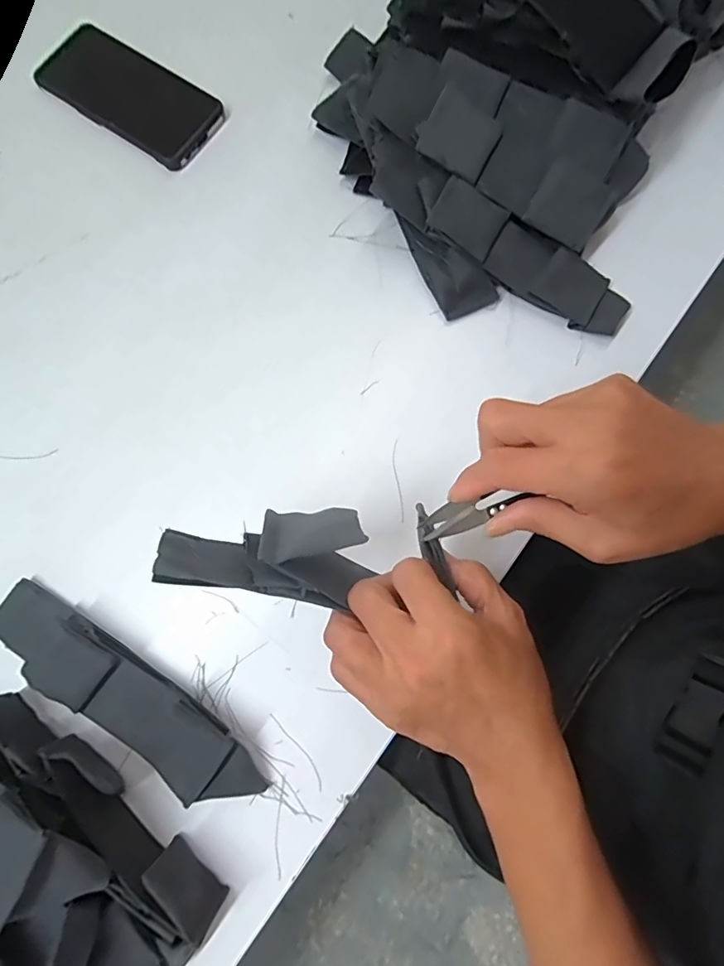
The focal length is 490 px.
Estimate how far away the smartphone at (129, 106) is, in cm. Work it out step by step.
Opposite edges: (57, 47), (206, 142)
True span across the line of sight ≈ 15.9 cm
Span in pixels = √((206 - 57)² + (142 - 47)²) = 177 px
Distance = focal length × true span / span in pixels = 490 × 15.9 / 177 = 44.0 cm
